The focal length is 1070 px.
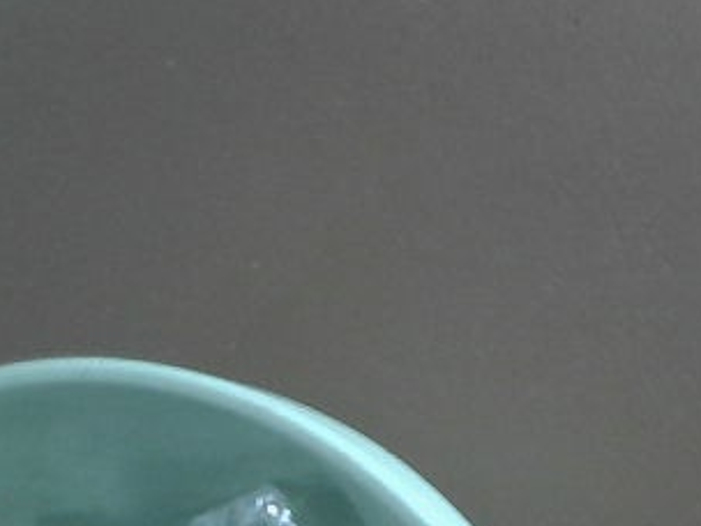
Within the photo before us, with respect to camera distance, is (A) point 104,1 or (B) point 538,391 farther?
(A) point 104,1

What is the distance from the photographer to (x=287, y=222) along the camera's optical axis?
0.669ft

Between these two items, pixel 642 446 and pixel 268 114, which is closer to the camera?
pixel 642 446

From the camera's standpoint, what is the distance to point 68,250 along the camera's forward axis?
0.21 m

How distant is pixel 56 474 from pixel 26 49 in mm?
83

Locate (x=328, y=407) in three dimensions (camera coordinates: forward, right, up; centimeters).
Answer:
(20.0, -0.4, -2.7)

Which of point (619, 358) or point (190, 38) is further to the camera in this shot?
point (190, 38)

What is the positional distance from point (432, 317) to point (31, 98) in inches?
3.56

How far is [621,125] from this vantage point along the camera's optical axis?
18.9cm

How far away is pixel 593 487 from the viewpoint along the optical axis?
187 millimetres

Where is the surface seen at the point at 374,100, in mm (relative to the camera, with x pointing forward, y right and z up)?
(201, 5, 31)

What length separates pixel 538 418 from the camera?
190 mm

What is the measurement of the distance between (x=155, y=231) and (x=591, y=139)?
8.4cm

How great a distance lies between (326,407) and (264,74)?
0.210 feet

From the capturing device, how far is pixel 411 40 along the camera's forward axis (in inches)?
7.86

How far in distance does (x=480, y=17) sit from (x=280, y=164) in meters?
0.05

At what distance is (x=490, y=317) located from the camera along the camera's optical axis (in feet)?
0.64

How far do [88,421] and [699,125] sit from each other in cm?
11.9

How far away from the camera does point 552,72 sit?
193 millimetres

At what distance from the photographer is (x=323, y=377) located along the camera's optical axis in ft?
0.66

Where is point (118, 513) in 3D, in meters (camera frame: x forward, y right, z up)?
(0.198, -0.041, -0.044)
